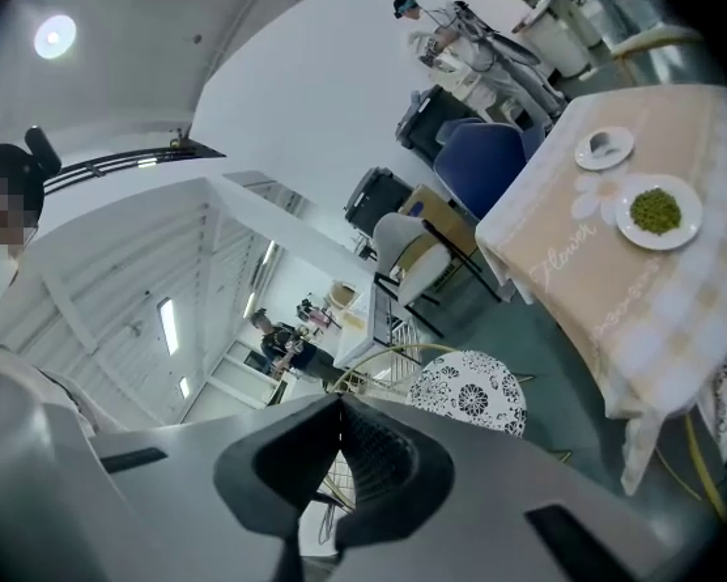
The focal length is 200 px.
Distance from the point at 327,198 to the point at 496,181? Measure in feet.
6 feet.
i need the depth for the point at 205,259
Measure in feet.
7 feet.
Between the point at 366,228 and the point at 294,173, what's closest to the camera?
The point at 366,228.
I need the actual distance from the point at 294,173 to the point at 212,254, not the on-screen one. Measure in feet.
5 feet.
